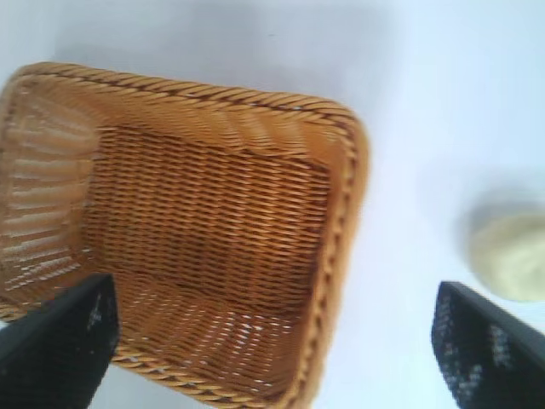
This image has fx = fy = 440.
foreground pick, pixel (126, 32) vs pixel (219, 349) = pixel (219, 349)
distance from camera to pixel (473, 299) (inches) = 4
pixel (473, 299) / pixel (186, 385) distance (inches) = 9
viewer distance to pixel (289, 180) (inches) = 13
